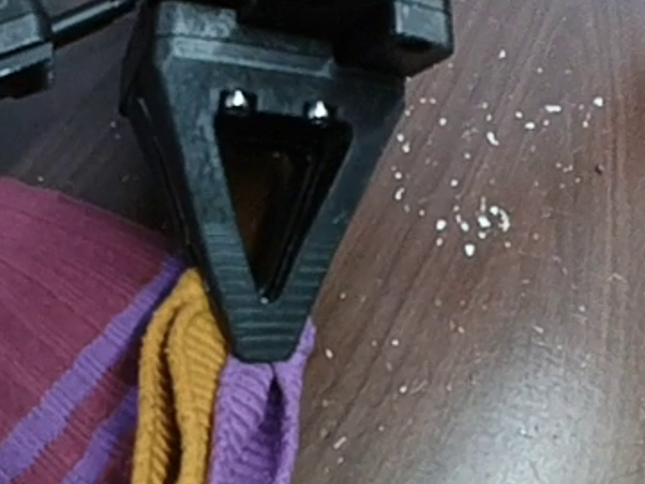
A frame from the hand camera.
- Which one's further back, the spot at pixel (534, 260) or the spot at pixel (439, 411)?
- the spot at pixel (534, 260)
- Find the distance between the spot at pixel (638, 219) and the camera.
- 225 millimeters
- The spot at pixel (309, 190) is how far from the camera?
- 152 millimeters
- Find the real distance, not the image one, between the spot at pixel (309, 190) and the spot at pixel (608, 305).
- 118 millimeters
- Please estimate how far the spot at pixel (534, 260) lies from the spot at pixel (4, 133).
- 199 millimeters
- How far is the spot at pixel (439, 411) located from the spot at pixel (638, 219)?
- 128 millimeters
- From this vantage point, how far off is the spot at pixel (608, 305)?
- 195 millimeters
